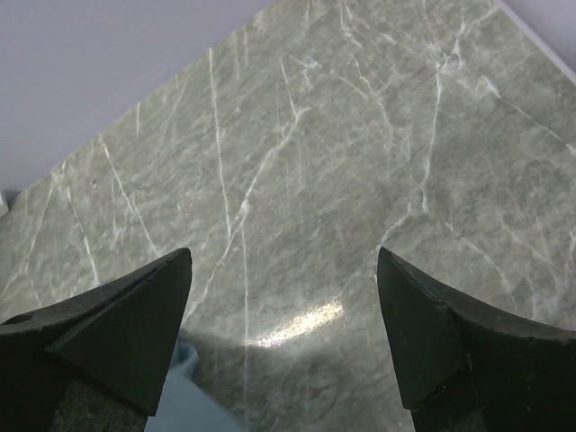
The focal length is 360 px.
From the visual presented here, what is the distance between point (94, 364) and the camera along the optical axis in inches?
3.10

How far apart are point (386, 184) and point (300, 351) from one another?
204 millimetres

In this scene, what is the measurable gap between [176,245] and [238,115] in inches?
7.77

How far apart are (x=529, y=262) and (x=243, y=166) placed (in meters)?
0.337

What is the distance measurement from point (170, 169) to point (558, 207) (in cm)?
47.1

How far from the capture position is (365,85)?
1.403 feet

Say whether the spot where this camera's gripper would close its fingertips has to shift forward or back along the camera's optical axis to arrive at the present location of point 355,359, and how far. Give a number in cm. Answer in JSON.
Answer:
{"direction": "forward", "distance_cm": 21.0}

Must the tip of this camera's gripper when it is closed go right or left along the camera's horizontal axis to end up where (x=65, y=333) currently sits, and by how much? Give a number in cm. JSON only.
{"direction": "left", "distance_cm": 4.1}

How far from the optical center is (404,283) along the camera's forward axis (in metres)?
0.110

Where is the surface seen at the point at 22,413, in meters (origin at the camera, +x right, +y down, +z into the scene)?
(-0.049, 0.035, 0.063)

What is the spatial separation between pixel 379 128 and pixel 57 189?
55.2cm

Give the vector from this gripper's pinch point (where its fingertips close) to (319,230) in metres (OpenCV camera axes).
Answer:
(0.033, 0.000, 0.258)

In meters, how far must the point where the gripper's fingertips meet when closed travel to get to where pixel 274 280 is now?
0.271

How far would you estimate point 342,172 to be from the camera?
413 mm

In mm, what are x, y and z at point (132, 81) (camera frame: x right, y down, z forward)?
(-252, -207, 547)

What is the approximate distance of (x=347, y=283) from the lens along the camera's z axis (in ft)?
1.248

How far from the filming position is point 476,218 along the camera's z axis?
0.347 m

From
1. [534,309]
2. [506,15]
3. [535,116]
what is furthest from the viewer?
[506,15]

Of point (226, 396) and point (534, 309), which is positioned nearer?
point (534, 309)

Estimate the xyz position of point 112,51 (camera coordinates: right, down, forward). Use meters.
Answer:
(-0.258, -0.229, 0.495)

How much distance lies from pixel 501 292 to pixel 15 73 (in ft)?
2.106

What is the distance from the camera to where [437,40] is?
0.406 metres

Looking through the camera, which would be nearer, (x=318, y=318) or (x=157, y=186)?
(x=318, y=318)

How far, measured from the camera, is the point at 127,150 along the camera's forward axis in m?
0.563

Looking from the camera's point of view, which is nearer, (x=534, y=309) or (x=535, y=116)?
(x=534, y=309)

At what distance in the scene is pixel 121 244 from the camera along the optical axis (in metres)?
0.520

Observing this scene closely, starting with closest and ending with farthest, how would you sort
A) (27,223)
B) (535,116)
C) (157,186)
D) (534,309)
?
(534,309) < (535,116) < (157,186) < (27,223)
